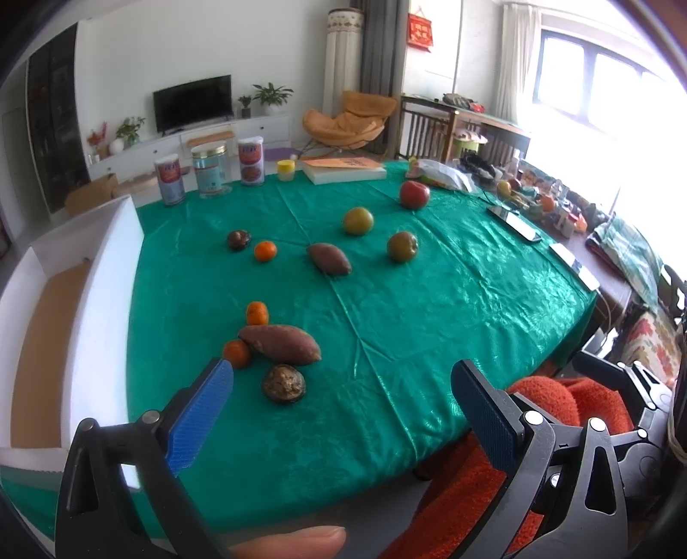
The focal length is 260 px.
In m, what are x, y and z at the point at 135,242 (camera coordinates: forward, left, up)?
(0.383, 0.382, 0.078)

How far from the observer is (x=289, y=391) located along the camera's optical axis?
0.23m

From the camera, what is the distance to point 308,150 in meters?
2.46

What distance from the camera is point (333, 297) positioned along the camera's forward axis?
35.5cm

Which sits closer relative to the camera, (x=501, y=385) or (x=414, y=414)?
(x=414, y=414)

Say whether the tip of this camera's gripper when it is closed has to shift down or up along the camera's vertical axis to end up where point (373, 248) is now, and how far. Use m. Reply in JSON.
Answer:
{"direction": "up", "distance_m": 0.096}

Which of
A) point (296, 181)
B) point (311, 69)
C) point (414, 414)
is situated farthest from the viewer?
point (311, 69)

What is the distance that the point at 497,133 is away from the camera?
252.7 cm

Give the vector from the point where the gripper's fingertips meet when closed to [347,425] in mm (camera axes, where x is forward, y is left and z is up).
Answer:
(99, -7, -101)

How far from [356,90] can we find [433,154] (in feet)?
3.92

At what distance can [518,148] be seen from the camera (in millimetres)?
2359

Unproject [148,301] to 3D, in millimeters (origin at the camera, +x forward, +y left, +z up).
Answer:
(325, 290, -25)

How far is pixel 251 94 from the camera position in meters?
2.23

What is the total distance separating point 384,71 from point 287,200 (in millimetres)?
2502

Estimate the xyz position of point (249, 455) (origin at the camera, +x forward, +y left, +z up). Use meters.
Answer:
(0.199, 0.084, -0.158)

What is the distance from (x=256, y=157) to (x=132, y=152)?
8.565 ft

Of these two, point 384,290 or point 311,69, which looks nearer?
point 384,290

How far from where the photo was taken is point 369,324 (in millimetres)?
324

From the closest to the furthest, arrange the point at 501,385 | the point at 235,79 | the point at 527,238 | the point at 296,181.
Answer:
the point at 501,385 → the point at 527,238 → the point at 296,181 → the point at 235,79

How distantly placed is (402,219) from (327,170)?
26.3 centimetres

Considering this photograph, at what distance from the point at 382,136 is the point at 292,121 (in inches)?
41.75

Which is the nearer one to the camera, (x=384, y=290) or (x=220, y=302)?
(x=220, y=302)

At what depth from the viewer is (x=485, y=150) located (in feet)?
9.13

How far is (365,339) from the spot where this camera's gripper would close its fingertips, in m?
0.18

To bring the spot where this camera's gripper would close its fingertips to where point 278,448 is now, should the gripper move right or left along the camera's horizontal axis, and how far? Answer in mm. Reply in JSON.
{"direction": "left", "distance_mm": 57}

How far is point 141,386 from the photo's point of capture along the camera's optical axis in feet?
0.75

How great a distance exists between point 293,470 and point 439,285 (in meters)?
0.32
